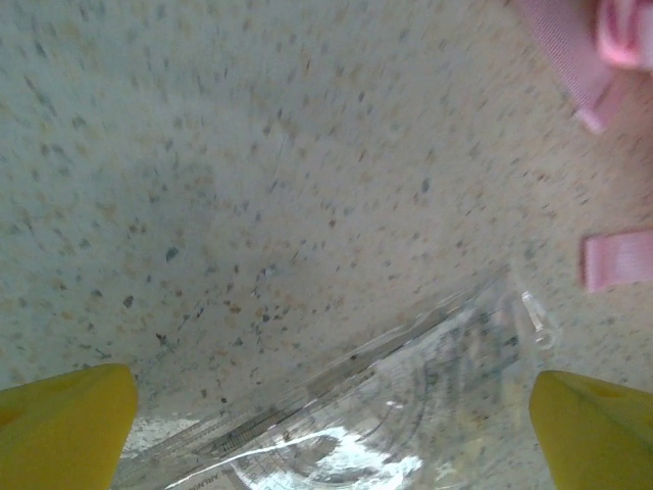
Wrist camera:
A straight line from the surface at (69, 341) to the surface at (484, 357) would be 157 mm long.
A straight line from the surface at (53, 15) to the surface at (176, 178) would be 51 mm long.
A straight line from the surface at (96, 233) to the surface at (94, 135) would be 28 mm long.
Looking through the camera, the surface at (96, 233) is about 114 mm away.
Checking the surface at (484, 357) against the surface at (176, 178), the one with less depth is the surface at (176, 178).
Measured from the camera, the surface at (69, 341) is 114 mm away.
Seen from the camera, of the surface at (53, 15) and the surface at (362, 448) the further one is the surface at (362, 448).
